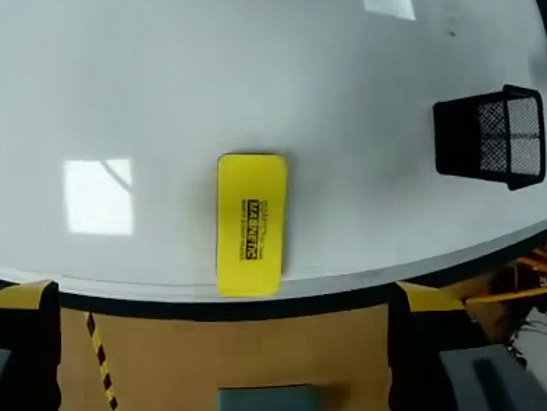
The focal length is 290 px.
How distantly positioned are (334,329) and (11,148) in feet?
4.271

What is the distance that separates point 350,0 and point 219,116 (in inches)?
6.64

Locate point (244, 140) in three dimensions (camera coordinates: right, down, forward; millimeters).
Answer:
(-23, -51, 226)

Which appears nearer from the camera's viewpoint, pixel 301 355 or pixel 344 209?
pixel 344 209

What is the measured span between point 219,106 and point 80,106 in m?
0.120

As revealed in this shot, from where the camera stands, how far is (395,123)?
24.8 cm

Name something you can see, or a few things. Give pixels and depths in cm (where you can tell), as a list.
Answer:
- holder [492, 137]
- eraser [252, 225]: 21.2 cm

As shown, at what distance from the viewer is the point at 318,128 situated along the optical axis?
0.235m

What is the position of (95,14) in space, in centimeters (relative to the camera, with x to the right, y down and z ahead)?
(-15.1, -16.4, 18.0)

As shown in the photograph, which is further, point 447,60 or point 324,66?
point 447,60

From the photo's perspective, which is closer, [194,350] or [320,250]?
[320,250]

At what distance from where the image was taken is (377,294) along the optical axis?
279 millimetres

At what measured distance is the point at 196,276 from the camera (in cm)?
24.0

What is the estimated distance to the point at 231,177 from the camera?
0.204 m

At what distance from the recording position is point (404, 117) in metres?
0.249

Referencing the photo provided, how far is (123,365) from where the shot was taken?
1092mm

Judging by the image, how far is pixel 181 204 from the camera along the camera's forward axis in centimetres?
22.6

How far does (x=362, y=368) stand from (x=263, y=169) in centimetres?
148.8
